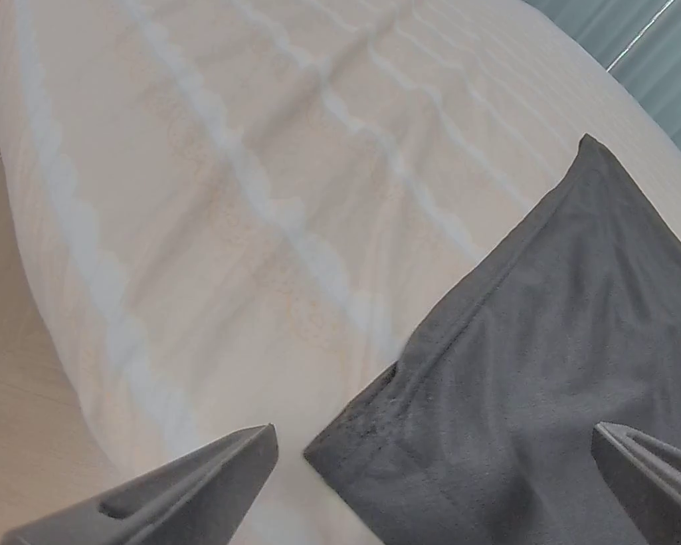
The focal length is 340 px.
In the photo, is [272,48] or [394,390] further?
[272,48]

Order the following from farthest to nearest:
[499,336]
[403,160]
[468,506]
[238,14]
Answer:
[238,14] > [403,160] > [499,336] > [468,506]

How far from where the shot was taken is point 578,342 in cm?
15.0

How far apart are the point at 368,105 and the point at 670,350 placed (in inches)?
10.81

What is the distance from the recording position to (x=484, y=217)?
7.48 inches

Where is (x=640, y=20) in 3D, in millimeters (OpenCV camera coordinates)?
(1135, -1049, 833)

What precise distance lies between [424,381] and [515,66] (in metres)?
0.44

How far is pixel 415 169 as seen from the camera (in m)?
0.19

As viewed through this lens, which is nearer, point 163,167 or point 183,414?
point 183,414

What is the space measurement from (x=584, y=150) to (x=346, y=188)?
0.958ft

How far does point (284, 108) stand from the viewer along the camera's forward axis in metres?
0.18

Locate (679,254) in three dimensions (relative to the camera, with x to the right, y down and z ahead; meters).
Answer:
(0.365, -0.019, 0.260)

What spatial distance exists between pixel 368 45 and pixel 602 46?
1522mm

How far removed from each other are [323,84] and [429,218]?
0.356ft

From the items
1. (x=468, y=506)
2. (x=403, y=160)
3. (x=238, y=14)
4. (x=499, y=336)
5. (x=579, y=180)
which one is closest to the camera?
(x=468, y=506)

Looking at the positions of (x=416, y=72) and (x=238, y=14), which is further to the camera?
(x=416, y=72)

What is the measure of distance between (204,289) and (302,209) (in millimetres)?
53

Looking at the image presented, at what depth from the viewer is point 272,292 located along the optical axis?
0.13 meters

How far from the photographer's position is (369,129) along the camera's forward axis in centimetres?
19.2

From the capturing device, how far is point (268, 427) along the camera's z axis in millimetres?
99

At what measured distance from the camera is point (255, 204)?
147 mm

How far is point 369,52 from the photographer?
0.24 meters

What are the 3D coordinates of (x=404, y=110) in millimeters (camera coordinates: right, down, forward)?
(39, -107, 212)
